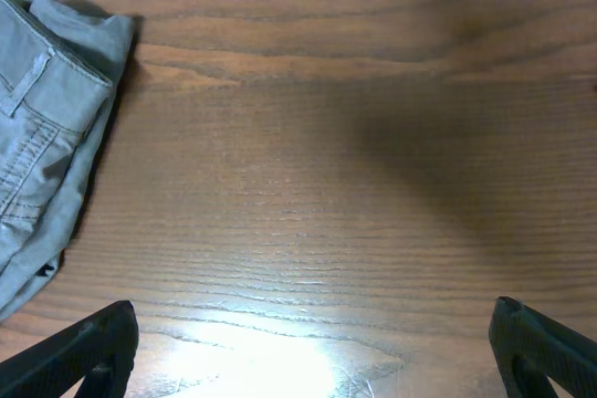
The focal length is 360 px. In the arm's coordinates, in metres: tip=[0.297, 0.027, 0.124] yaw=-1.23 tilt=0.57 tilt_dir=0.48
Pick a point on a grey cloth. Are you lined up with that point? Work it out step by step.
Grey cloth: pixel (42, 53)
Going straight down, the gripper lands at: (330, 279)
Gap right in the image ≈ -0.179 m
Gap up in the image ≈ 0.140 m
Image right, in the arm's axes = (cos(yaw), sin(yaw)) = (cos(-1.23), sin(-1.23)) = (0.334, -0.942)
Image up, in the arm's axes = (-sin(yaw), cos(yaw)) = (0.942, 0.334)
Move = gap right * image right + gap up * image up = -0.179 * (0.334, -0.942) + 0.140 * (0.942, 0.334) = (0.072, 0.215) m
Target = tip + move = (0.297, 0.027) + (0.072, 0.215) = (0.369, 0.242) m
Distance to move = sqrt(0.072^2 + 0.215^2) = 0.227 m
Lined up (within 0.02 m)? 0.227 >= 0.02, so no
